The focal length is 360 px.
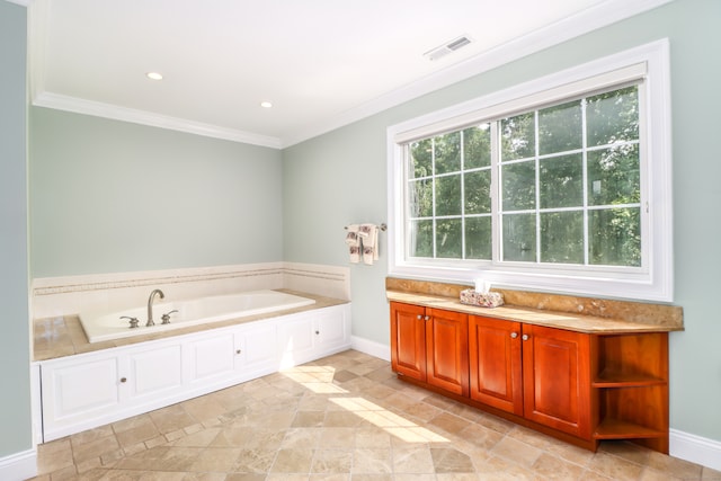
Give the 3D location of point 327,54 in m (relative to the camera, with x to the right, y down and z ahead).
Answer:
(-0.25, -1.37, 2.63)

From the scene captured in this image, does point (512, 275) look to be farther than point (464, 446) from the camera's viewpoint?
Yes

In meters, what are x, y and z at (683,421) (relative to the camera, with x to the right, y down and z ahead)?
(1.75, 0.99, 1.94)

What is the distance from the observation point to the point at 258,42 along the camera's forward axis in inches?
96.0

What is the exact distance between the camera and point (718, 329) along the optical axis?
1817mm

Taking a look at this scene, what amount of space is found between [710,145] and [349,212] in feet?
9.26

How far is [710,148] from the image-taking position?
182 centimetres

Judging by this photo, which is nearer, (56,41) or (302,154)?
(56,41)

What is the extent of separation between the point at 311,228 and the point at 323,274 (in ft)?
2.00

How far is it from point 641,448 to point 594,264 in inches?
42.3

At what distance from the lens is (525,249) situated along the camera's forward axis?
263cm

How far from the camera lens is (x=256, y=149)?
4664 mm

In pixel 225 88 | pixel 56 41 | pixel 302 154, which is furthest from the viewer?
pixel 302 154

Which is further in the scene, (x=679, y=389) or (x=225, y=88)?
(x=225, y=88)

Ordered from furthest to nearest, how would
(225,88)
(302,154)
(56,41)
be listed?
(302,154) → (225,88) → (56,41)

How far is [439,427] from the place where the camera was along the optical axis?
7.62 ft

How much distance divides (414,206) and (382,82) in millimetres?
1149

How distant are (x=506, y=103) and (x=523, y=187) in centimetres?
63

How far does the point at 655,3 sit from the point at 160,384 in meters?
3.97

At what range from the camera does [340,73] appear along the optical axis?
2939mm

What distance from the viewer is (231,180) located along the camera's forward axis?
4453 millimetres

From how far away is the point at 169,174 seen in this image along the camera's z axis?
397 centimetres

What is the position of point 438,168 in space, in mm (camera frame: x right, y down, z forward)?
(709, -653, 3229)
